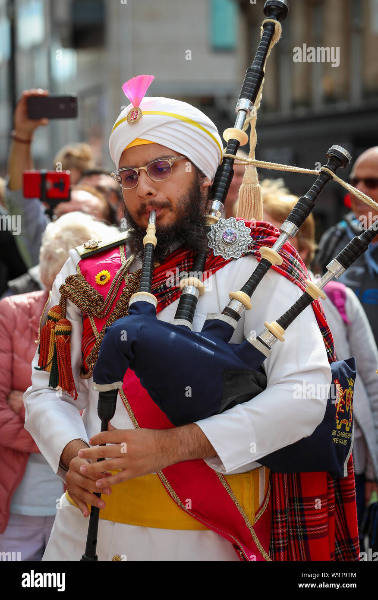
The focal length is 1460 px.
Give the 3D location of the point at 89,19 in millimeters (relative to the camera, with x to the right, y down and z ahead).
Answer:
(-3035, -8529, 44406)

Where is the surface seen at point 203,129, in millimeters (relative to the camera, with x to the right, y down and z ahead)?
(48, -566, 4863)

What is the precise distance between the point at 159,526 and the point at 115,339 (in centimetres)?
85

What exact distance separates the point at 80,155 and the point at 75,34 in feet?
117

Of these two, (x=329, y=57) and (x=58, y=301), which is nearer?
(x=58, y=301)

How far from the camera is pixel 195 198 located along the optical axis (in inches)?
191

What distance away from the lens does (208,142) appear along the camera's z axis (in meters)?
4.86

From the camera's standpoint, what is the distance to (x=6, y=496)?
662 cm

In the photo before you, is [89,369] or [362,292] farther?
[362,292]

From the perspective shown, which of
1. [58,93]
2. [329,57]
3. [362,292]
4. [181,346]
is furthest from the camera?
[329,57]

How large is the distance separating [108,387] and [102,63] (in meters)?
40.8

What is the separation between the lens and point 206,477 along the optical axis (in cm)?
444

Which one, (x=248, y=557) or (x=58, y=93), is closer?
(x=248, y=557)

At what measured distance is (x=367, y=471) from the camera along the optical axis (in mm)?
7746

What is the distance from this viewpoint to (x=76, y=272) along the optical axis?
5.14 meters

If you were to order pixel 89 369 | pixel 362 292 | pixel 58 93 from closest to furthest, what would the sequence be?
pixel 89 369, pixel 362 292, pixel 58 93

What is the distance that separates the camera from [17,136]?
901 cm

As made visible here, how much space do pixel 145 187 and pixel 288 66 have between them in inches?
1187

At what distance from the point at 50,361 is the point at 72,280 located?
0.94 feet

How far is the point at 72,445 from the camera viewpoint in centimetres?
455

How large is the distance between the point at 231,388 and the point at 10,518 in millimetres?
2794

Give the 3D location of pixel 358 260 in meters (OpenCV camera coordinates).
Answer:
(1.00, -0.23, 8.61)

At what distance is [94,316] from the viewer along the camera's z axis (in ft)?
15.9
